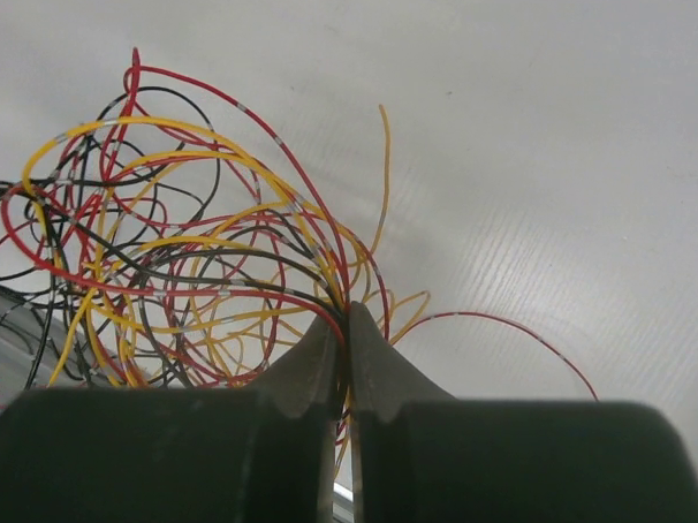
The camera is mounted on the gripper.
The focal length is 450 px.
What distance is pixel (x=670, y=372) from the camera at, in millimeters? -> 260
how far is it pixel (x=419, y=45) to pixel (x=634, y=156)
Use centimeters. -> 14.2
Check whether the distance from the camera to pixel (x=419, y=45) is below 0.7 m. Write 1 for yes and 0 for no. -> 1
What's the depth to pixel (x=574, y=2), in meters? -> 0.259
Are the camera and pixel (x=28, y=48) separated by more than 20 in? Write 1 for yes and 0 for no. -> 0
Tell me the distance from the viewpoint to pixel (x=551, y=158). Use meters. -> 0.265
